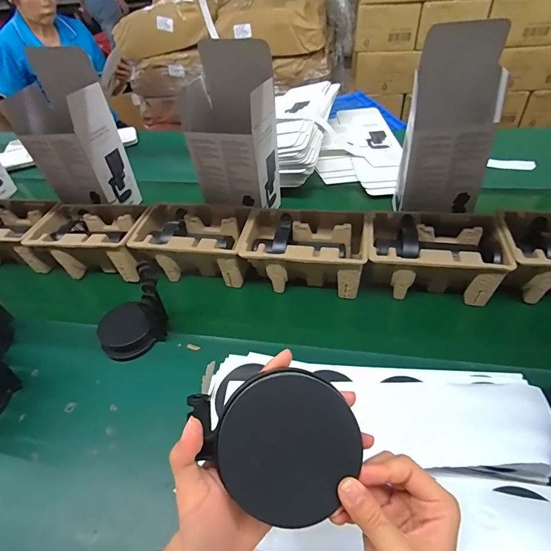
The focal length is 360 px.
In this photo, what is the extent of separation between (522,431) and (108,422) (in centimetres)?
55.4

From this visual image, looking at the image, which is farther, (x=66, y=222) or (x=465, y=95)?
(x=66, y=222)

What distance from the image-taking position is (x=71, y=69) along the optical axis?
2.519 feet

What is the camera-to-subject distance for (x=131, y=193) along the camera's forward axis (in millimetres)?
943

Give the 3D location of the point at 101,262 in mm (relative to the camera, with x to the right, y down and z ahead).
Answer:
(-361, -27, 746)

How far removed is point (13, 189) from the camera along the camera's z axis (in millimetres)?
1070

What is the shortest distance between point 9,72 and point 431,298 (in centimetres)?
179.4

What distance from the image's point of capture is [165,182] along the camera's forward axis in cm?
114.6

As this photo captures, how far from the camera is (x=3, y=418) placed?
571mm

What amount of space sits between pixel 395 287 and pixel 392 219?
5.14 inches

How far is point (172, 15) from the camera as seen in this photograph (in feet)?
5.631

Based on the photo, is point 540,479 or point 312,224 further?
point 312,224

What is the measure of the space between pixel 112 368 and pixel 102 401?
57 mm

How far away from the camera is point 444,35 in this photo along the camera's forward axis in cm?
62.6

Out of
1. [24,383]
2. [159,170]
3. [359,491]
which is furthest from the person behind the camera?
[159,170]

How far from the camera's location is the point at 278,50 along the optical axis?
1.708m

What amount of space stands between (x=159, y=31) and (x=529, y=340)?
2017 millimetres

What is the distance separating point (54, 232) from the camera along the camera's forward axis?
2.463 feet

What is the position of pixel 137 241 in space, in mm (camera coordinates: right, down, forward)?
(-264, -65, 688)

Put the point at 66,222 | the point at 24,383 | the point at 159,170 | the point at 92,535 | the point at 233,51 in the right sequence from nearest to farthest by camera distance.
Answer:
the point at 92,535 < the point at 24,383 < the point at 233,51 < the point at 66,222 < the point at 159,170

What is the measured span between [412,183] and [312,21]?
4.356 ft

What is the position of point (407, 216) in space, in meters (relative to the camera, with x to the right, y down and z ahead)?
(0.247, -0.111, 0.673)
